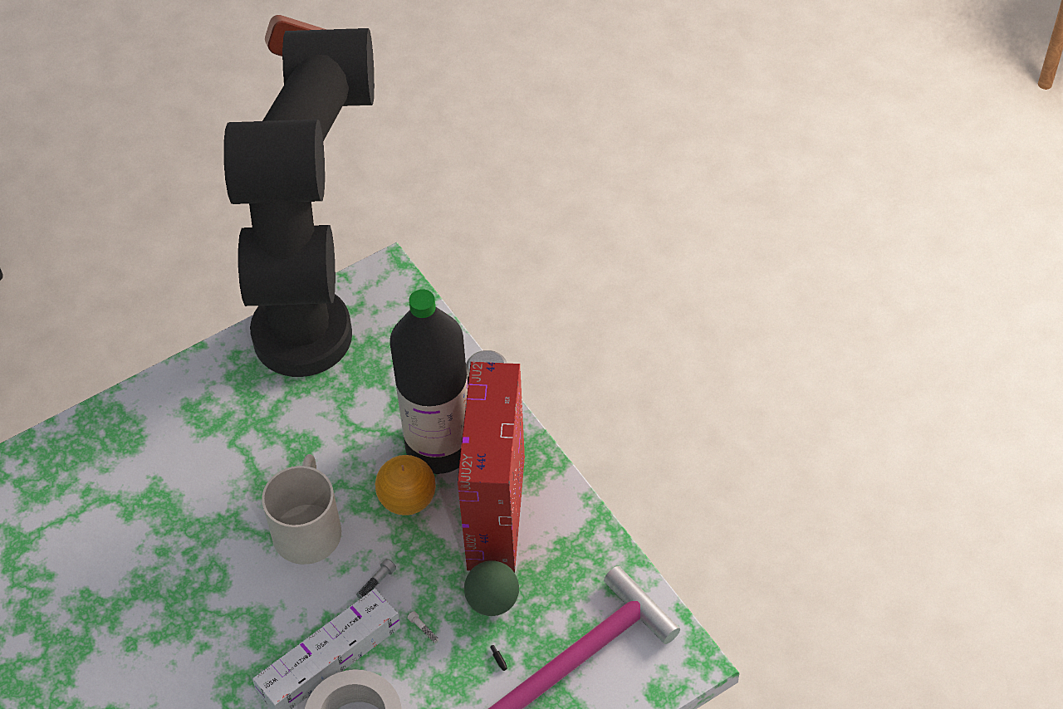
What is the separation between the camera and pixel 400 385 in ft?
7.27

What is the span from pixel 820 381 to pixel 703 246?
359 millimetres

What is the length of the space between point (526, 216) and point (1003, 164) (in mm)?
914

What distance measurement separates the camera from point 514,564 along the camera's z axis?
224.4cm

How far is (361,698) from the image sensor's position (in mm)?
2156

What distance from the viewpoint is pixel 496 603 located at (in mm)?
2181

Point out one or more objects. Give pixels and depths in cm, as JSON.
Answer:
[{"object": "plug", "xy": [498, 658], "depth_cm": 218.3}, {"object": "box", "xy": [327, 652], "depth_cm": 216.1}]

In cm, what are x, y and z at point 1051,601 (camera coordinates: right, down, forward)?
(83.4, 39.6, 293.2)

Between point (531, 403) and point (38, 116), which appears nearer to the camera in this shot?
point (531, 403)

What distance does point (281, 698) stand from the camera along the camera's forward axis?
2.13m

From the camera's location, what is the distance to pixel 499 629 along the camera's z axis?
221.5cm

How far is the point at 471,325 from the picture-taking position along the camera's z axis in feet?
10.77

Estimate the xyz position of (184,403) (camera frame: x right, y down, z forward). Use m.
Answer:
(-0.459, 0.065, 2.420)

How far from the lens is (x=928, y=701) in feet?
9.30

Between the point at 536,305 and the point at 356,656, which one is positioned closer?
the point at 356,656

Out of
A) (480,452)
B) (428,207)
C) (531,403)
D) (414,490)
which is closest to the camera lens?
(480,452)

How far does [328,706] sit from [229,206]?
5.026ft

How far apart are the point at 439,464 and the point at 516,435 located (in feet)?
0.58
